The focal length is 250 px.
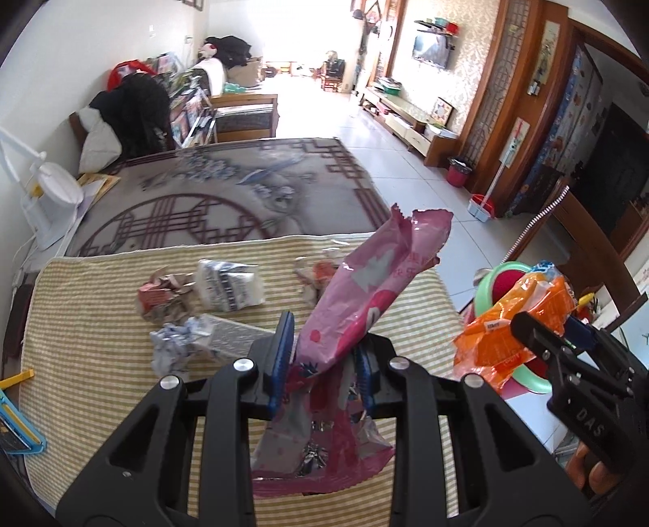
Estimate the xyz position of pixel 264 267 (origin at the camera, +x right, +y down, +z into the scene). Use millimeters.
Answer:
(-85, 19, 359)

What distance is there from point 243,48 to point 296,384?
3698 millimetres

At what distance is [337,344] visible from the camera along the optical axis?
0.092 metres

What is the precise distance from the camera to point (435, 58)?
2066 mm

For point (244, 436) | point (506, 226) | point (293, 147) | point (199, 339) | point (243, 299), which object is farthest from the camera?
point (506, 226)

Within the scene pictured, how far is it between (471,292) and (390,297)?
1544 millimetres

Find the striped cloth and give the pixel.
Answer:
[101, 324]

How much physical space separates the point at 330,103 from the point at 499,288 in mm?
3996

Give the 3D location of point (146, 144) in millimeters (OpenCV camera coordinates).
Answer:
(-597, -372, 631)

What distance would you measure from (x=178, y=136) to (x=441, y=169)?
245.6cm

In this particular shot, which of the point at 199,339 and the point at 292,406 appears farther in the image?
the point at 199,339

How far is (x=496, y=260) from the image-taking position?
61.31 inches

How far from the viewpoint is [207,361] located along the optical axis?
0.254 meters

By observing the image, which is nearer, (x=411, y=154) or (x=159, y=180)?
(x=159, y=180)

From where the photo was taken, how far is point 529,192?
179.2 cm

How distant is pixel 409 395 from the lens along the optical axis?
0.061 metres

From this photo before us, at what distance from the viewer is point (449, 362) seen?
0.287 m

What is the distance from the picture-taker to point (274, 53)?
11.839ft

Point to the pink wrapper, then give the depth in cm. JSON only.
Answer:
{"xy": [365, 300], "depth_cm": 9.7}
